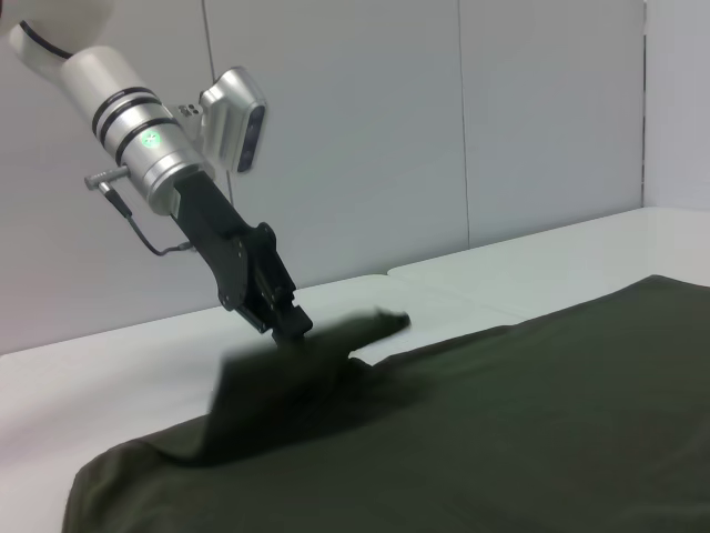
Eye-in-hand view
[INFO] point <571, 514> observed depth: 388 mm
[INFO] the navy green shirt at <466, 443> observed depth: 478 mm
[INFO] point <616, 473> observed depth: 426 mm
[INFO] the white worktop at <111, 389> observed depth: 653 mm
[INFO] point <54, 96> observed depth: 777 mm
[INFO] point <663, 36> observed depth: 1161 mm
